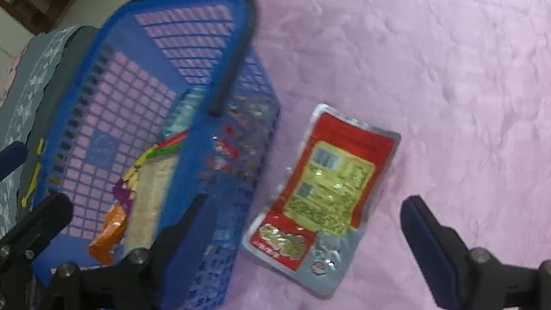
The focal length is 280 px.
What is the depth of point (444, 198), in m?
0.208
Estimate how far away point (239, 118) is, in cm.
20.7
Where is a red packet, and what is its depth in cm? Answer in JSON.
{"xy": [326, 192], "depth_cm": 22.7}
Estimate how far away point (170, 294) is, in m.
0.065
